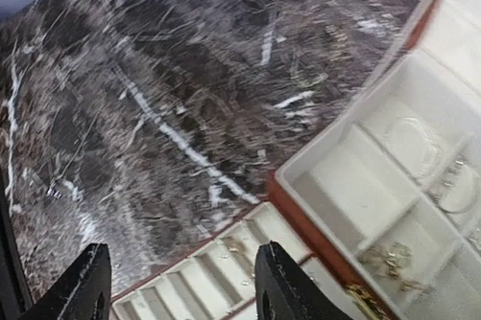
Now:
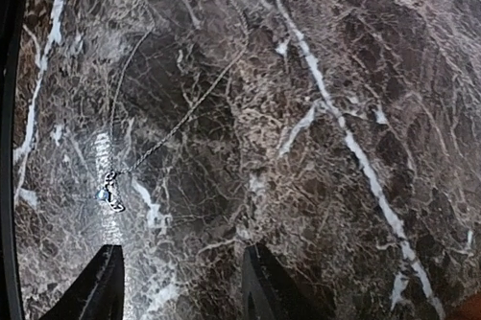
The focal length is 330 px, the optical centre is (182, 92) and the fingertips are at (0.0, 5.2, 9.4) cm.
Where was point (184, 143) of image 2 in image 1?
[83, 155]
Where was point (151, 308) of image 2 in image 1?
[83, 240]
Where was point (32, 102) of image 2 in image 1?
[9, 163]
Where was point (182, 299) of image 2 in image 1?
[97, 229]
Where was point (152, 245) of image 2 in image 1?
[77, 208]
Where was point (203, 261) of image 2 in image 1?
[101, 207]
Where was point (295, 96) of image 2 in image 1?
[131, 116]
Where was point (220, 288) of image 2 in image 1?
[113, 218]
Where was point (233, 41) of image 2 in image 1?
[98, 101]
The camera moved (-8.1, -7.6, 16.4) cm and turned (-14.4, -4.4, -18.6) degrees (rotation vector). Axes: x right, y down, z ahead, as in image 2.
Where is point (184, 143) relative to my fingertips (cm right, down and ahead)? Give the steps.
Match in image 1: (83, 155)
Lens distortion: small
Corrected for the turn = (83, 155) rotated by (14.4, 4.4, 18.6) degrees = (109, 42)
Parallax in y = 42 − 143 = -101 px
Pixels from centre = 42 − 92 = -50 px
Depth = (focal length × move down − pixels from centre × move ahead) / parallax = (330 × (-7.6) − (-50) × 16.4) / (-101) = (-2508 − (-820)) / (-101) = -1688 / (-101) = 16.7 cm
Right of the camera = (x − centre x) × depth / focal length = (184 − 182) × 16.7 / 330 = 0.1 cm
Down from the camera = (y − centre y) × depth / focal length = (143 − 92) × 16.7 / 330 = 2.6 cm
Offset = (right, down, depth) − fingertips = (0.1, 2.6, 16.7) − (0.0, 5.2, 9.4) = (0.1, -2.6, 7.3) cm
Would the fingertips close on that exact spot? no
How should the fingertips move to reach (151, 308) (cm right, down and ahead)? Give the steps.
Match in image 1: (83, 240)
Lens distortion: too large to triangulate
Depth by eye ≈ 13.9 cm
Right of the camera ≈ -1.5 cm
Down from the camera ≈ 10.8 cm
Offset = (right, down, depth) − fingertips = (-1.5, 10.8, 13.9) − (0.0, 5.2, 9.4) = (-1.5, 5.6, 4.5) cm
Would the fingertips close on that exact spot? no
